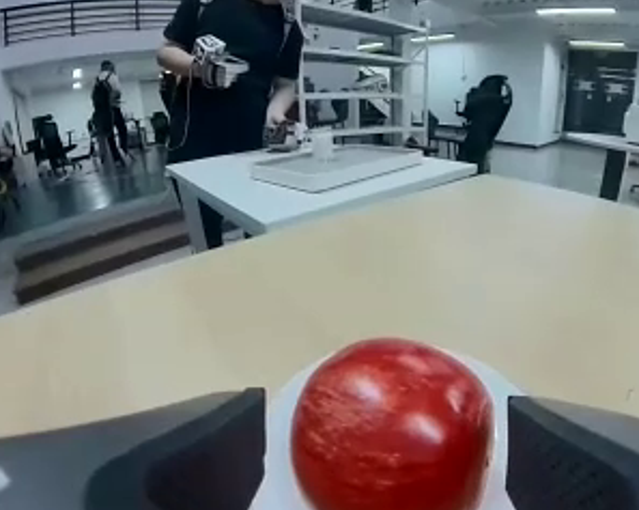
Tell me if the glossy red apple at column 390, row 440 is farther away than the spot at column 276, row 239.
No

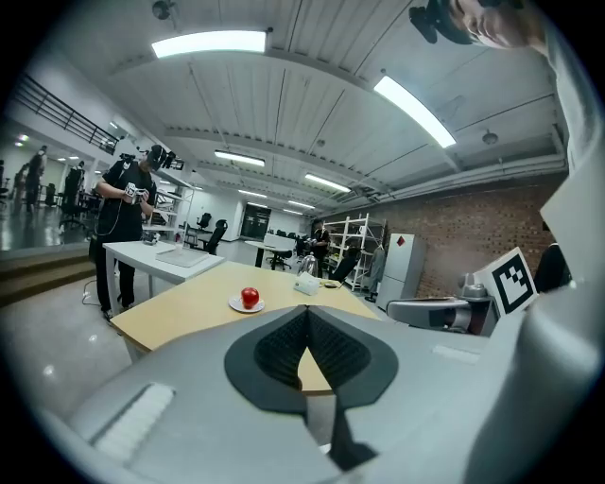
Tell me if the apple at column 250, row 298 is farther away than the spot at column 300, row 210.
No

